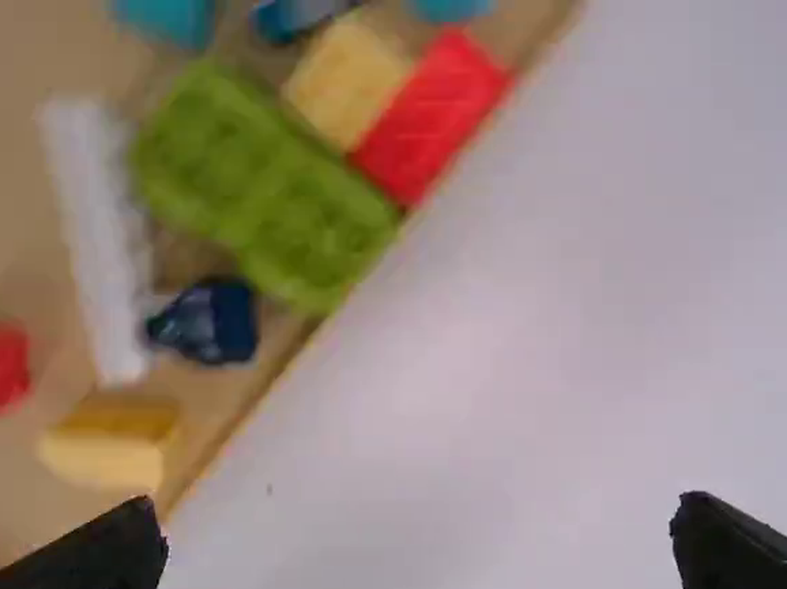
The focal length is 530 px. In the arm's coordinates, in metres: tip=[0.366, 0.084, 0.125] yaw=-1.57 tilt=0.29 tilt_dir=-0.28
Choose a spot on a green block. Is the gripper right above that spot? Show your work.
Green block: at (263, 191)
Going straight down, the gripper lands at: (391, 349)
Gap right in the picture ≈ -0.048 m
Gap up in the picture ≈ 0.068 m
Picture right, in the arm's axes = (cos(yaw), sin(yaw)) = (cos(-1.57), sin(-1.57)) = (0.001, -1.000)
Picture up, in the arm's axes = (-sin(yaw), cos(yaw)) = (1.000, 0.001)
Move = gap right * picture right + gap up * picture up = -0.048 * (0.001, -1.000) + 0.068 * (1.000, 0.001) = (0.068, 0.048) m
New position = tip + move = (0.366, 0.084) + (0.068, 0.048) = (0.434, 0.132) m
Distance to move = sqrt(0.068^2 + 0.048^2) = 0.083 m
Lined up (within 0.02 m)? 0.083 >= 0.02, so no
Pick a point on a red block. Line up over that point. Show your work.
Red block: at (433, 114)
Going straight down, the gripper lands at: (391, 349)
Gap right in the picture ≈ 0.017 m
Gap up in the picture ≈ 0.098 m
Picture right, in the arm's axes = (cos(yaw), sin(yaw)) = (cos(-1.57), sin(-1.57)) = (0.001, -1.000)
Picture up, in the arm's axes = (-sin(yaw), cos(yaw)) = (1.000, 0.001)
Move = gap right * picture right + gap up * picture up = 0.017 * (0.001, -1.000) + 0.098 * (1.000, 0.001) = (0.098, -0.017) m
New position = tip + move = (0.366, 0.084) + (0.098, -0.017) = (0.464, 0.067) m
Distance to move = sqrt(0.098^2 + (-0.017)^2) = 0.099 m
Lined up before moving (within 0.02 m)? 0.099 >= 0.02, so no
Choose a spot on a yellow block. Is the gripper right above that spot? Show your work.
Yellow block: at (349, 80)
Going straight down, the gripper lands at: (391, 349)
Gap right in the picture ≈ -0.015 m
Gap up in the picture ≈ 0.108 m
Picture right, in the arm's axes = (cos(yaw), sin(yaw)) = (cos(-1.57), sin(-1.57)) = (0.001, -1.000)
Picture up, in the arm's axes = (-sin(yaw), cos(yaw)) = (1.000, 0.001)
Move = gap right * picture right + gap up * picture up = -0.015 * (0.001, -1.000) + 0.108 * (1.000, 0.001) = (0.108, 0.015) m
New position = tip + move = (0.366, 0.084) + (0.108, 0.015) = (0.474, 0.099) m
Distance to move = sqrt(0.108^2 + 0.015^2) = 0.109 m
Lined up (within 0.02 m)? 0.109 >= 0.02, so no
